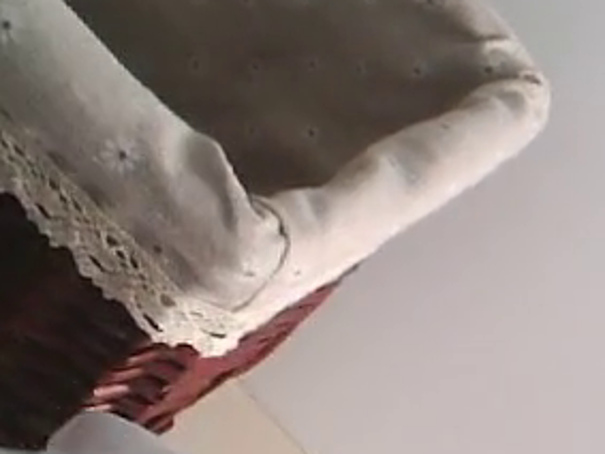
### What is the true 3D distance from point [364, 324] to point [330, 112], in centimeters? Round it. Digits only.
18

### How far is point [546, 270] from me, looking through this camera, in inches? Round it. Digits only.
23

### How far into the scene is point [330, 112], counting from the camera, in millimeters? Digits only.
532

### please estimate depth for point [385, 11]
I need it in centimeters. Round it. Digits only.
50

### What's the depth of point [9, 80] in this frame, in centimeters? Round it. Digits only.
30

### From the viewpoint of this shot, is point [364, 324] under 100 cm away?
Yes.

